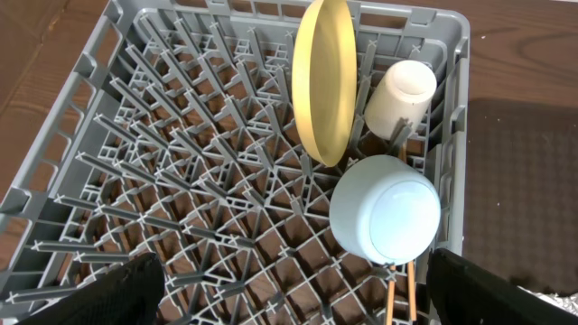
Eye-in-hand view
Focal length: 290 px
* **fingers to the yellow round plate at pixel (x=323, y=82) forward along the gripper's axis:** 28.0 cm.
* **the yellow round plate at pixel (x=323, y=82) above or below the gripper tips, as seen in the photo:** Above.
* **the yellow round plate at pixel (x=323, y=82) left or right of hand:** Right.
